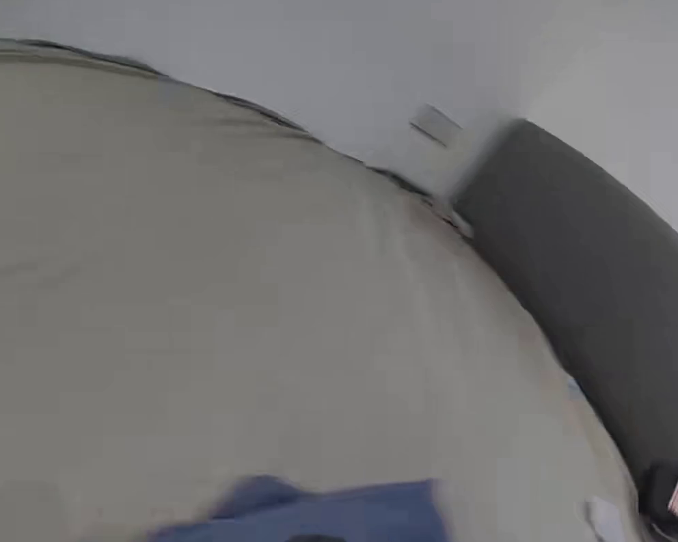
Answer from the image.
From the viewpoint of this shot, is the surface at [289, 514] under 10 centimeters away? True or false?
False.
Is it the surface at [219, 305] or the surface at [350, 317] that's closer to the camera?
The surface at [219, 305].
Can you estimate how far the surface at [219, 305] is from the surface at [109, 68]?
89.1 centimeters.
farther from camera: the surface at [405, 180] or the surface at [109, 68]?
The surface at [405, 180].
Quick one: depth of the surface at [337, 159]?
109.7 centimeters.
Along the viewing direction, how far away is the surface at [529, 385]?
62.6 centimeters.
